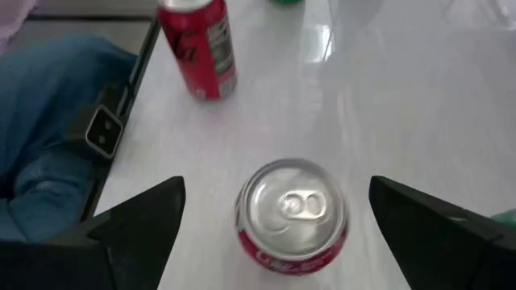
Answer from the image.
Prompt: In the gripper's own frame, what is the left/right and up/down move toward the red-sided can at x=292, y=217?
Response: Right 0.8 centimetres, down 2.7 centimetres.

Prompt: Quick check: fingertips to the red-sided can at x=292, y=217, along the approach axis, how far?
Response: 1.8 centimetres.

